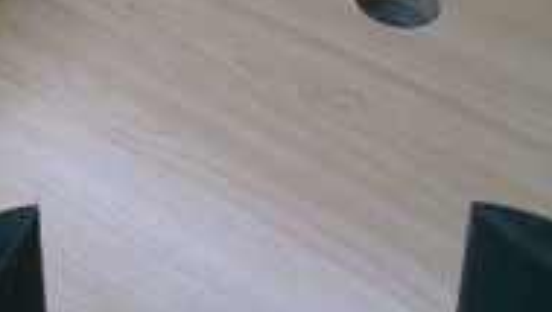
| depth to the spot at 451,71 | 360 mm |
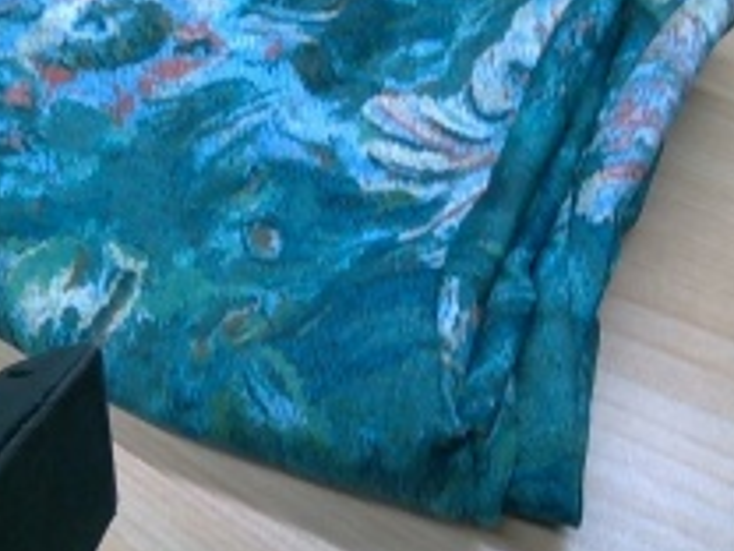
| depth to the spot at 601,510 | 155 mm |
